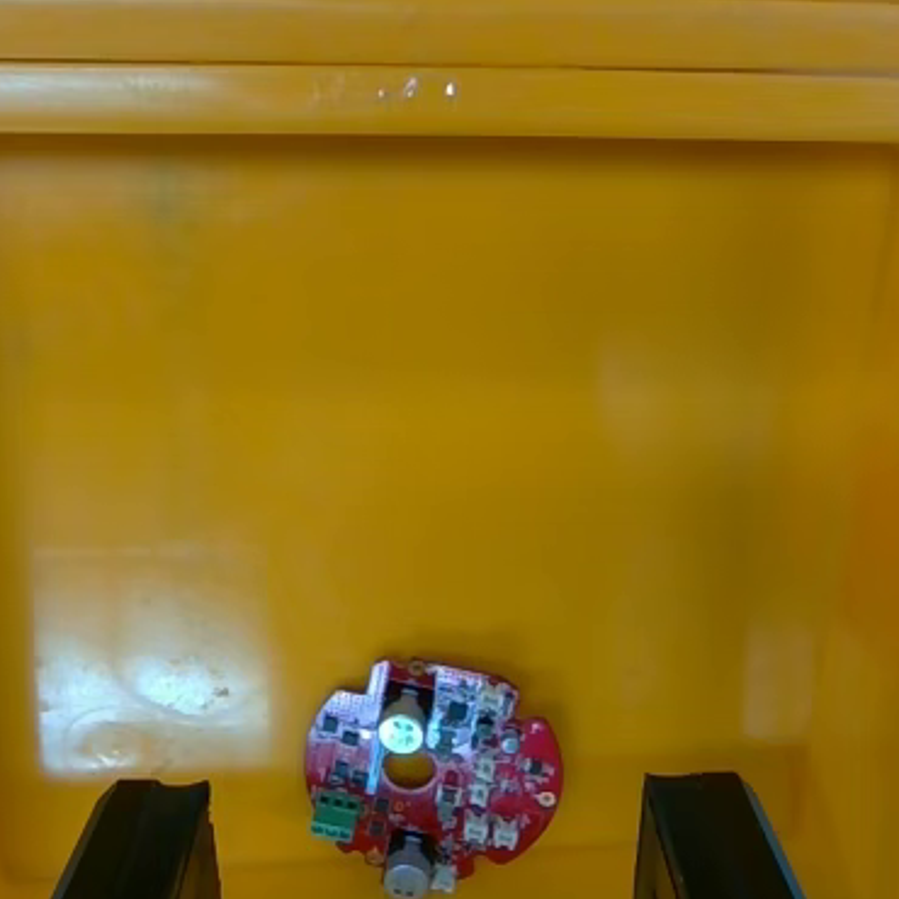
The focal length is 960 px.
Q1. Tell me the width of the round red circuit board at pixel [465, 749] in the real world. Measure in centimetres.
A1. 9.0

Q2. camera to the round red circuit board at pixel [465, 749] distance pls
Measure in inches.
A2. 13.0

